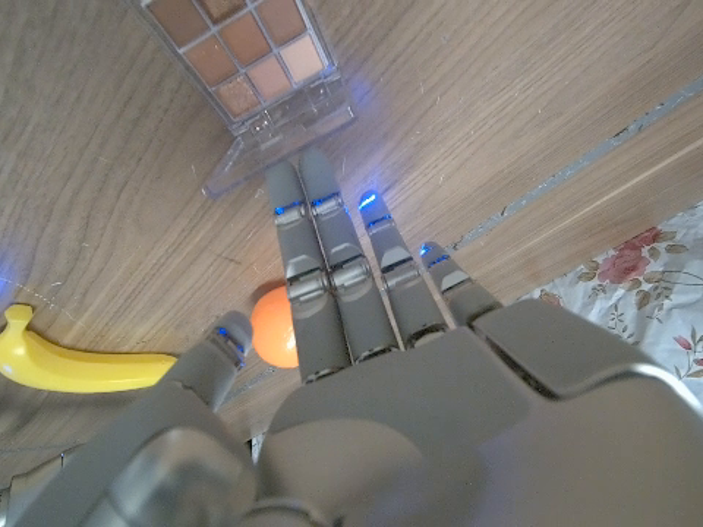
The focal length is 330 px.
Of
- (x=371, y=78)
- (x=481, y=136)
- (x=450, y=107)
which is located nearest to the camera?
(x=371, y=78)

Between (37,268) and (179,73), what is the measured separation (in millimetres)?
184

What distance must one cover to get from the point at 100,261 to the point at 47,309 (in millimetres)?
79

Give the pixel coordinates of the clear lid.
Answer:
(277, 147)

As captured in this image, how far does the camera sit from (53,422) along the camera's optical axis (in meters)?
0.469

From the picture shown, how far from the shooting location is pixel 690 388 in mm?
371

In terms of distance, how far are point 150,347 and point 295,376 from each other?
261 millimetres

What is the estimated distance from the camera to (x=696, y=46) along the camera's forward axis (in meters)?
0.226

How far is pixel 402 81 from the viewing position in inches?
7.77

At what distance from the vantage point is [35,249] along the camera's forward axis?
0.764ft

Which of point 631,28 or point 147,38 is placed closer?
point 147,38

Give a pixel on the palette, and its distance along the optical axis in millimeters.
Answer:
[248,59], 164 millimeters

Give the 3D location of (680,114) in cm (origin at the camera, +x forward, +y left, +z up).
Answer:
(28.0, -29.4, 12.2)

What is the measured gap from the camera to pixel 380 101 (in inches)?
8.06

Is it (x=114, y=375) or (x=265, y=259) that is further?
(x=114, y=375)

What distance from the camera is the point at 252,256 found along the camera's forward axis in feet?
0.961

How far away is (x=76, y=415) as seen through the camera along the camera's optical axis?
18.46 inches

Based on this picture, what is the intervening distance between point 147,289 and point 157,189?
11.1 centimetres

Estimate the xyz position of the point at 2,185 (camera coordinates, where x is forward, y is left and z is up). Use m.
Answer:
(0.194, 0.193, 0.040)
